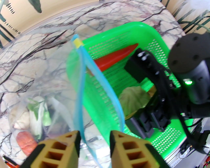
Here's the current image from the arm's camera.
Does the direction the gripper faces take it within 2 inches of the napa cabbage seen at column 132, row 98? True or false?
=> False
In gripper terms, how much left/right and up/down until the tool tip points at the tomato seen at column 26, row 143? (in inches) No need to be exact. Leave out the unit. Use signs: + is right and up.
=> -7, -7
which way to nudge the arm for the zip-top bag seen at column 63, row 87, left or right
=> left
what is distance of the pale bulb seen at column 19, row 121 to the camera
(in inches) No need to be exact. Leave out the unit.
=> 10
